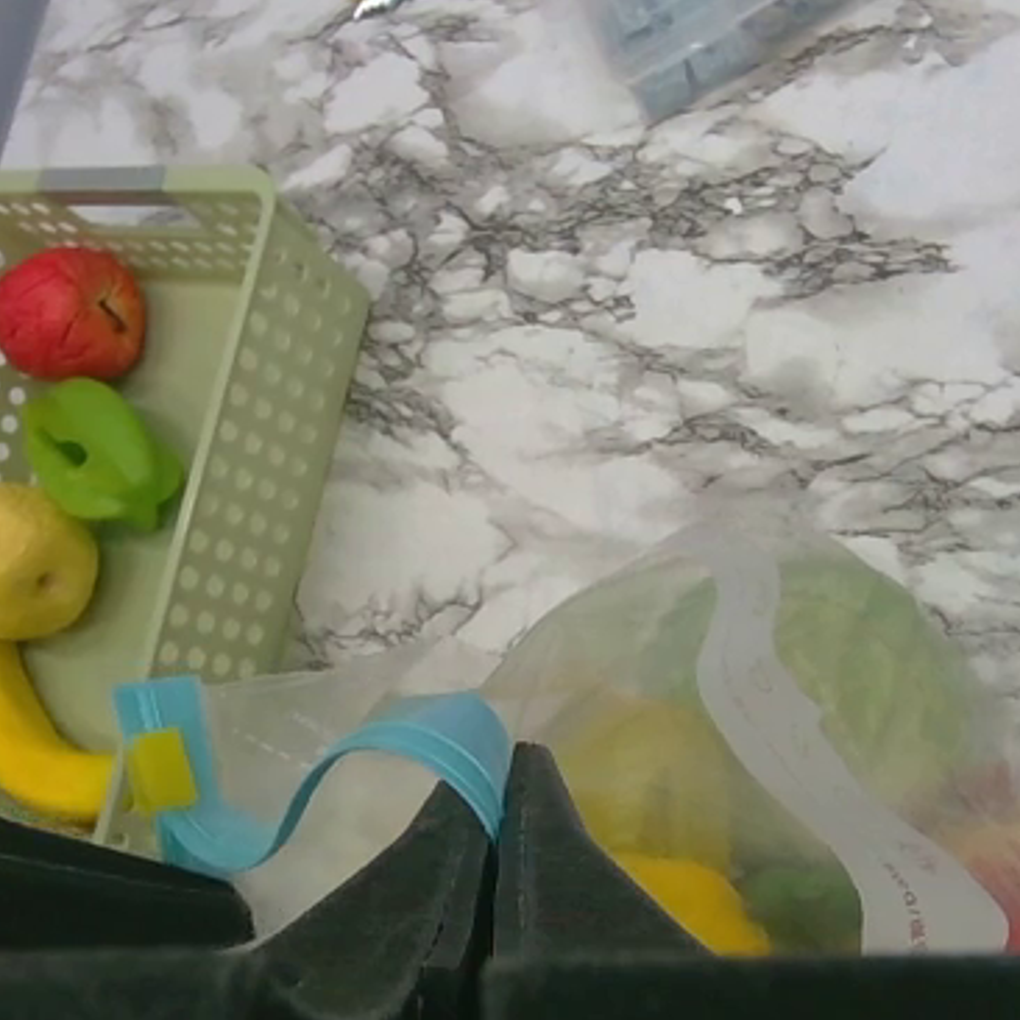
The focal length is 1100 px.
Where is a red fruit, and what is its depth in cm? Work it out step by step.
Location: (65, 313)
Edge pixels: (66, 249), (66, 377)
Span in pixels = 377 - 249 = 128 px
True span: about 5.9 cm
Distance from the camera = focal length * true span / span in pixels = 1100 * 5.9 / 128 = 50.7 cm
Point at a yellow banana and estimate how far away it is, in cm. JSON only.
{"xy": [54, 776], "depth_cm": 47.8}
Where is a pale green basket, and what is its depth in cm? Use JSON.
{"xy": [257, 316], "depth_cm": 42.5}
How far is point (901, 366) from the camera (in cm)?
39.0
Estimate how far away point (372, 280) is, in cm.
50.2
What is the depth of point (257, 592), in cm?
45.9
